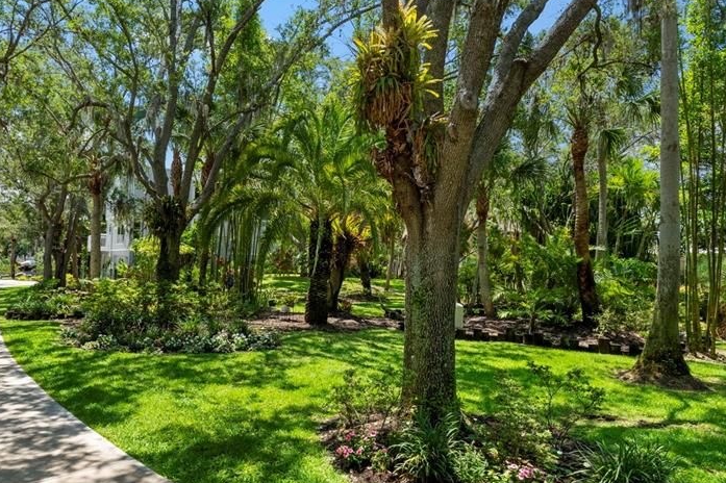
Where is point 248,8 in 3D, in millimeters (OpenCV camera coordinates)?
(-3037, -6108, 13516)

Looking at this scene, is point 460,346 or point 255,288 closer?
point 460,346

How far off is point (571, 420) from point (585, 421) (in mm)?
1527

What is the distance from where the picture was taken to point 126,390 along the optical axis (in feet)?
23.0

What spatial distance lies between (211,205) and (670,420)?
37.4 ft

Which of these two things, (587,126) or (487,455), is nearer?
(487,455)

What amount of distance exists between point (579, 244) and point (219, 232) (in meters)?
10.3

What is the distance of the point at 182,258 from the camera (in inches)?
948

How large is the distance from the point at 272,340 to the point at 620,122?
609 inches

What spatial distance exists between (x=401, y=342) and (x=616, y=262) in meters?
9.17

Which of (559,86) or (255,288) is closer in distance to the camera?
(559,86)

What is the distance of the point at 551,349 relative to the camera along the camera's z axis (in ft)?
40.3

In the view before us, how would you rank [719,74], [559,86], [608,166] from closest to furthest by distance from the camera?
[719,74]
[559,86]
[608,166]

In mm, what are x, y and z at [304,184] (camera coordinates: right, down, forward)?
(-1546, -1467, 13459)

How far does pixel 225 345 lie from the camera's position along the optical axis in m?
10.3

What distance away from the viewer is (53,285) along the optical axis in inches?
781

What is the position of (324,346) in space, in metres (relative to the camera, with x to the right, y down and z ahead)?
(-0.85, 2.21, 11.07)

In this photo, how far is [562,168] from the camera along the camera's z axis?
22.0m

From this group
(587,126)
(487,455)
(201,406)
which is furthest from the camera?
(587,126)

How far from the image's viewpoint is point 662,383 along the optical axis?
8.76 m

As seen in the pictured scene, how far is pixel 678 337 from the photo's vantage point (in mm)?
9129

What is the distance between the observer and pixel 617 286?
14.4m

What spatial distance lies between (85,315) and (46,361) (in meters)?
4.69
